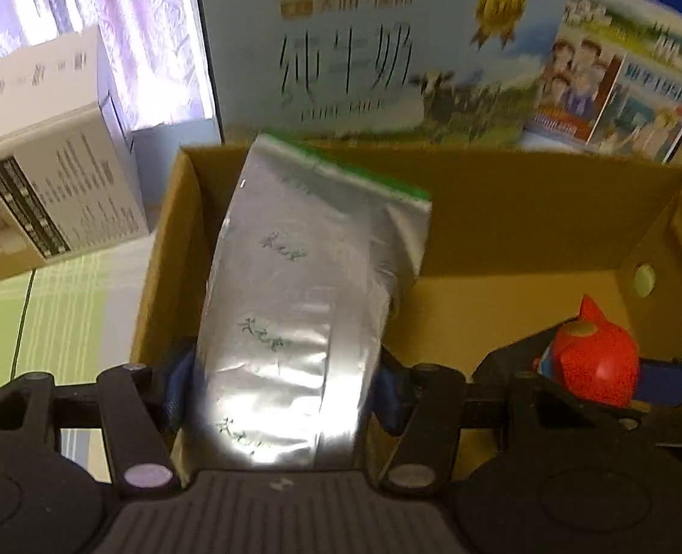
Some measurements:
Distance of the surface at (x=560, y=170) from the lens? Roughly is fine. The surface at (x=560, y=170) sits about 23cm away.
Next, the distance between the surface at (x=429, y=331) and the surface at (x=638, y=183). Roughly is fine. roughly 17cm
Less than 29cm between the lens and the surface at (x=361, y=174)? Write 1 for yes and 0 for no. 1
